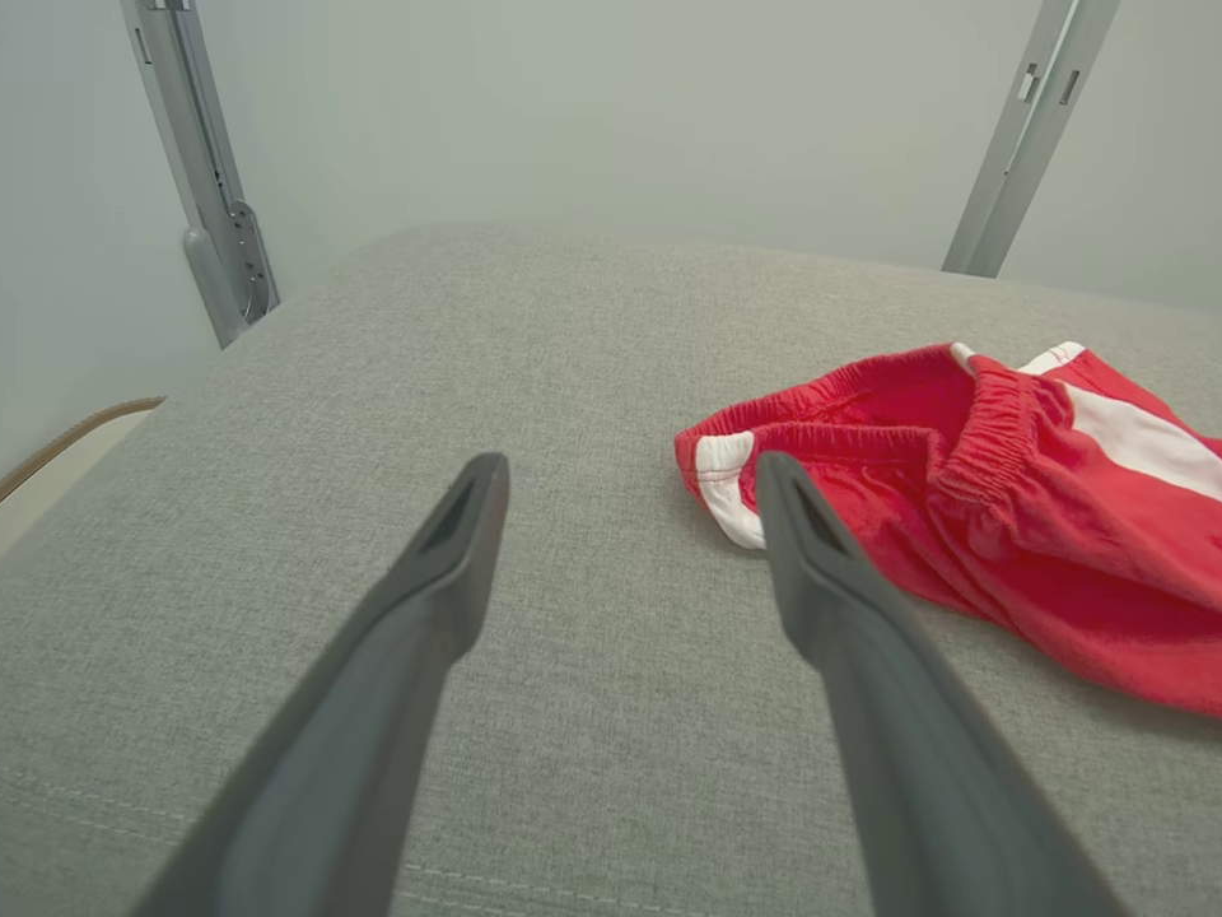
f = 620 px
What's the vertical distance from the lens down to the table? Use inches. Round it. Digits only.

8

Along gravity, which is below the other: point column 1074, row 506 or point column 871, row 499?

point column 871, row 499

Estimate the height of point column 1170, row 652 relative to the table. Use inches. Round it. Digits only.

1

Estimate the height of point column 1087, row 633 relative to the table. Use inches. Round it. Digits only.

1

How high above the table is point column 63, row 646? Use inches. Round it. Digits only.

0

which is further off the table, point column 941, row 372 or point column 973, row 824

point column 973, row 824

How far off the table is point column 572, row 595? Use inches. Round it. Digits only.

0

